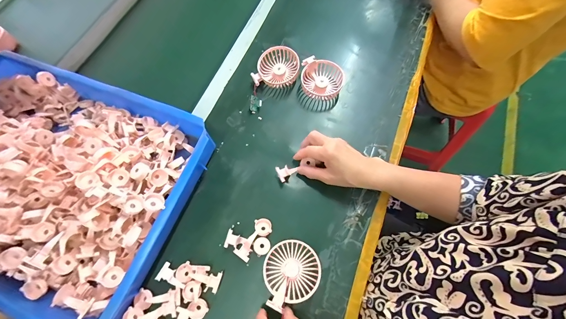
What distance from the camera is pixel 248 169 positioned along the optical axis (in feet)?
1.558

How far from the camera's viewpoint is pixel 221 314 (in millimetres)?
406

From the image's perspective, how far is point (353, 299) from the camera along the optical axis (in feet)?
1.304

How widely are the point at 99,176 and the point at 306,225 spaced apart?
34.4 centimetres

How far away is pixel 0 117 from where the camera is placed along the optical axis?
0.444 m

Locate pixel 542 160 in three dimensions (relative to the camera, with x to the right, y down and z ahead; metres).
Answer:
(1.569, 0.004, 1.487)

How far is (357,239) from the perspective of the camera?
17.07 inches

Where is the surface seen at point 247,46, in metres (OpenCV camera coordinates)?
(-0.084, -0.269, 0.585)

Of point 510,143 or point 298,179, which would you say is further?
point 510,143

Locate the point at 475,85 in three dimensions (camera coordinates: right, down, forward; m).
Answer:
(0.491, -0.189, 0.628)

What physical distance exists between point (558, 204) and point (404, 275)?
0.181m

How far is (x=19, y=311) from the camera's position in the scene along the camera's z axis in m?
0.343

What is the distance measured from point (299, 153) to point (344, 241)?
17.6 cm

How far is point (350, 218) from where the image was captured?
1.453 feet

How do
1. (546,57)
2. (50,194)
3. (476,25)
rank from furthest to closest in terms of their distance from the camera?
(546,57) > (476,25) > (50,194)

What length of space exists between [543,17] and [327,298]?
2.002 feet

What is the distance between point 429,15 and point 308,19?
1.215 feet

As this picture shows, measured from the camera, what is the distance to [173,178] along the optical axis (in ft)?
1.383

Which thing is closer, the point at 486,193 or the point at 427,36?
the point at 486,193

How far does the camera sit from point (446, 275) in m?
0.272

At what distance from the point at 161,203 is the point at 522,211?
1.510 ft

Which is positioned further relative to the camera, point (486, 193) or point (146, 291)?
point (146, 291)

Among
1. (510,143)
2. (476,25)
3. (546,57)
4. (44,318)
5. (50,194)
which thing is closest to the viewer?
(44,318)
